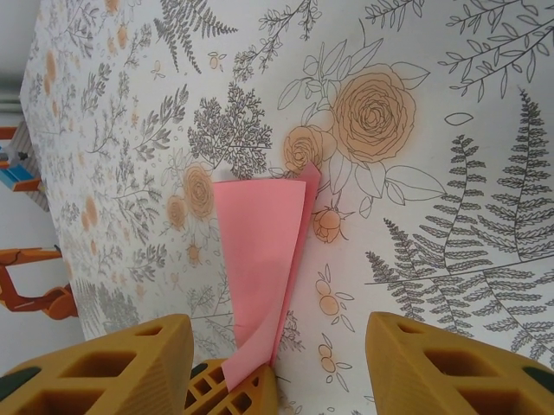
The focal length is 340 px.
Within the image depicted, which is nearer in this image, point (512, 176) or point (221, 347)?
point (512, 176)

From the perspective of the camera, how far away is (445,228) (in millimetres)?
133

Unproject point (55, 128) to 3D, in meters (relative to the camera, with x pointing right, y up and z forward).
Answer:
(-0.321, 0.114, 0.489)

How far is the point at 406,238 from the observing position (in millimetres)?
146

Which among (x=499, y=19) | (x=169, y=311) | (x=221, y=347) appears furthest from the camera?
(x=169, y=311)

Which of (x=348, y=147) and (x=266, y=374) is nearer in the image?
(x=348, y=147)

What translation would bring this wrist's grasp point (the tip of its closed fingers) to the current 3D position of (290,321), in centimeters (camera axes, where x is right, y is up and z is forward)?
(0.7, -3.5, 11.4)

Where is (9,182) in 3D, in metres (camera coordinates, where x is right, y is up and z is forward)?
(-0.511, 0.046, 0.644)

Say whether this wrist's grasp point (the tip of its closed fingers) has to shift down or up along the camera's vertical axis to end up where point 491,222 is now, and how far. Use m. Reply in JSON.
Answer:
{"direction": "up", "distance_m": 0.028}

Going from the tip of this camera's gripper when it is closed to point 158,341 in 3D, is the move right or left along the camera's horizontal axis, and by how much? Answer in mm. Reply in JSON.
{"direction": "left", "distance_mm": 27}

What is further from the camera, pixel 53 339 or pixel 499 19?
pixel 53 339

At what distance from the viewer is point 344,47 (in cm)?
15.0

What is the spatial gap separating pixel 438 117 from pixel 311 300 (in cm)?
11.5

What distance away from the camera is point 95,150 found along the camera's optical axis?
0.39m

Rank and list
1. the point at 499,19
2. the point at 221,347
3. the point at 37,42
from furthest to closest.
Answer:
1. the point at 37,42
2. the point at 221,347
3. the point at 499,19

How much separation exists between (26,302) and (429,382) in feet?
2.41

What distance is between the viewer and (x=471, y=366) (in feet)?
0.23

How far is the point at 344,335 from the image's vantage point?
0.18 m

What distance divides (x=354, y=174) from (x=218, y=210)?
106 mm

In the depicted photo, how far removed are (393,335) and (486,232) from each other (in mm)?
71

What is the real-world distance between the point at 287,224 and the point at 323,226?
0.074 ft

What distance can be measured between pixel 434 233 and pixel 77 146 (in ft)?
1.46

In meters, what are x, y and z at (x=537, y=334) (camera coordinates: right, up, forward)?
(0.090, -0.045, 0.118)

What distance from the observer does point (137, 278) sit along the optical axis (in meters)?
0.37

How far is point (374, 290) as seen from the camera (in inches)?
6.36

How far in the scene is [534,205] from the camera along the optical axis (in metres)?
0.11

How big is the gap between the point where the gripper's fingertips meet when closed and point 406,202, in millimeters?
81
